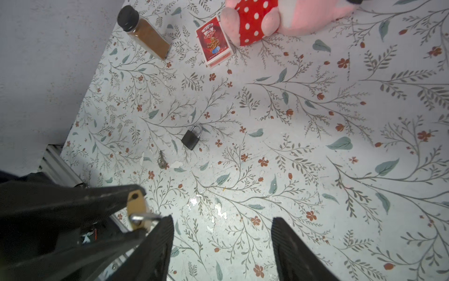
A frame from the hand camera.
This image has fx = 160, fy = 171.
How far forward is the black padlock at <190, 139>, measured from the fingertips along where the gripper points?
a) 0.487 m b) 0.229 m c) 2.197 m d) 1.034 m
b

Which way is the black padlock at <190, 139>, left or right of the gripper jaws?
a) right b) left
b

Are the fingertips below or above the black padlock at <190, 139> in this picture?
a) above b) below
b

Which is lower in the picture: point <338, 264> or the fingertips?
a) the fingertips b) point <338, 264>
b

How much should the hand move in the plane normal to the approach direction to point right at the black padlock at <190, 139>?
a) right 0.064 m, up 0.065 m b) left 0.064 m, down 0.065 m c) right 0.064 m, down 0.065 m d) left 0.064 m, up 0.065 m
b

